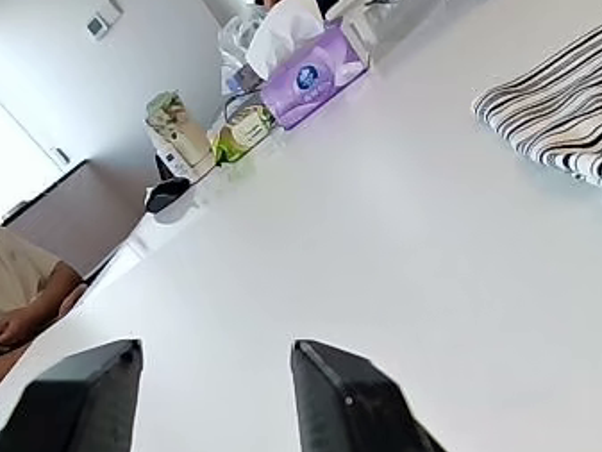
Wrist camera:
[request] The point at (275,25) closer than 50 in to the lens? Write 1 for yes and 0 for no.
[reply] 1
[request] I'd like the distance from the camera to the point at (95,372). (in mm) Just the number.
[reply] 72
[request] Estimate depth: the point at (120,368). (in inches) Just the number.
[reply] 3.2
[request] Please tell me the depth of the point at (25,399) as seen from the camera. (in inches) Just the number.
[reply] 2.5
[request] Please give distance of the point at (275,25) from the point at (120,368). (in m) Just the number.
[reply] 0.696
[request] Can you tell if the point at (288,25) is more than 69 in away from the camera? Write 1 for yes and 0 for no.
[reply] 0
